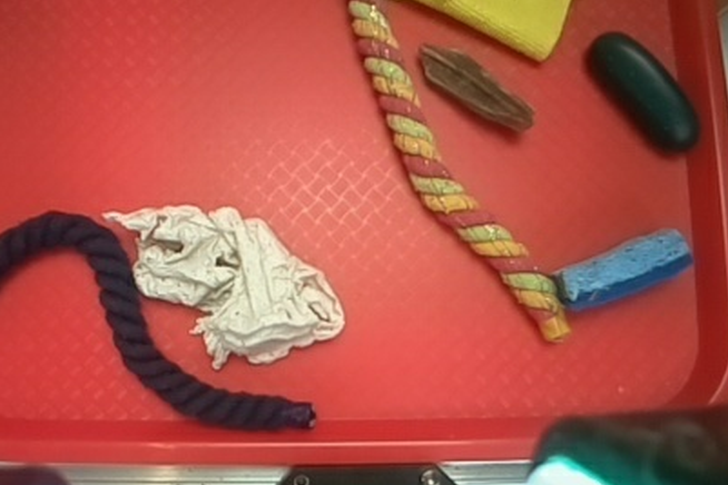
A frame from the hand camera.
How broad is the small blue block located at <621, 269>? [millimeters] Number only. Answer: 24
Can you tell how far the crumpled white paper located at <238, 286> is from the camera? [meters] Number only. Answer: 0.268
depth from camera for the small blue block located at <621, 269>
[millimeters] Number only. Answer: 275
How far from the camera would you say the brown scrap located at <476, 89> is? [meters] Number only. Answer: 0.285
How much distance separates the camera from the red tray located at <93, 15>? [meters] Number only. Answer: 0.294
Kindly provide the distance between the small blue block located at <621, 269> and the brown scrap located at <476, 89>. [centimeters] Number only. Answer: 10.9
